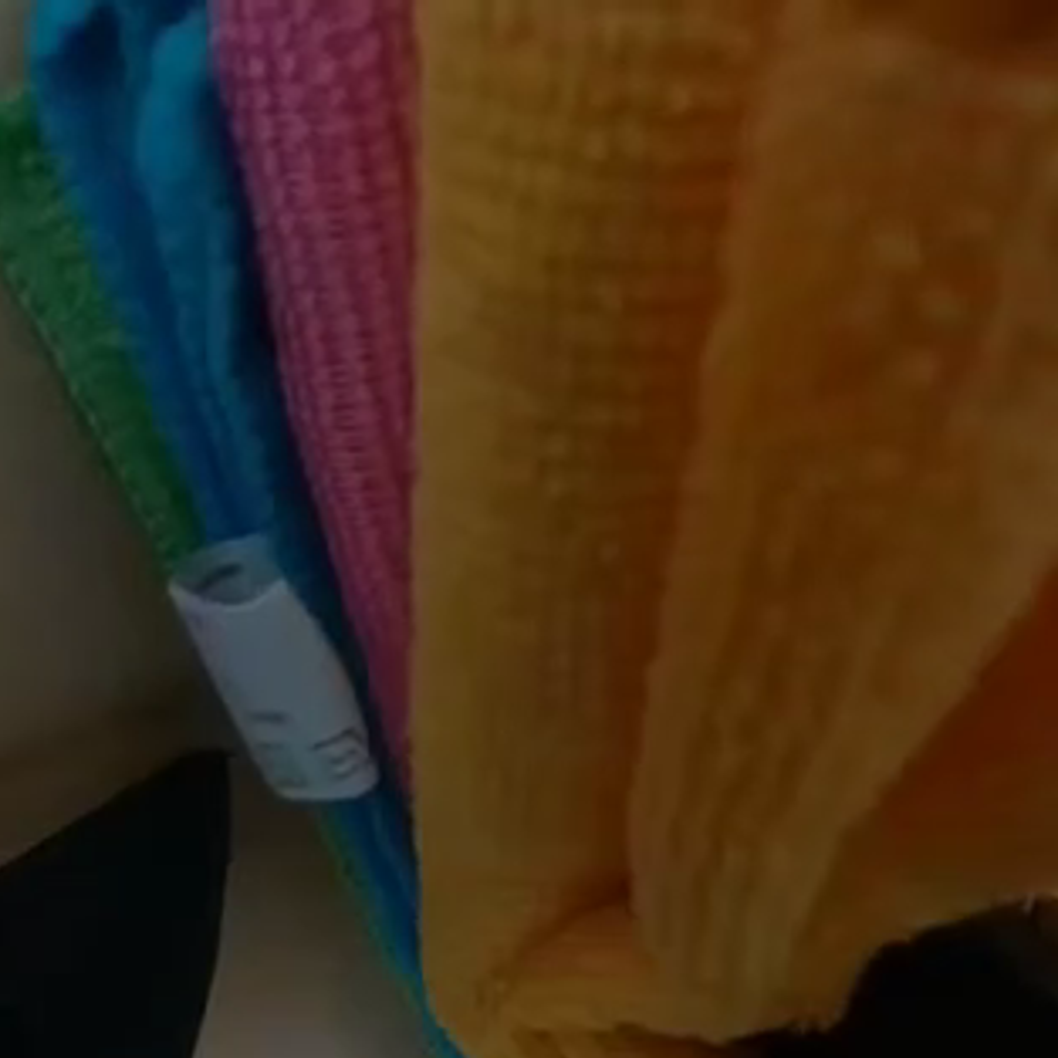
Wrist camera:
Q1. Which way, right or left, should the towel at (123, 86) be shifted to be centred horizontally in the image?
A1. Right

Q2. What vertical direction in the picture is the white label from the towel at (123, 86), up or down?
A2. Down

Q3. Does the white label need moving right or left to be centred horizontally in the frame?
A3. Right

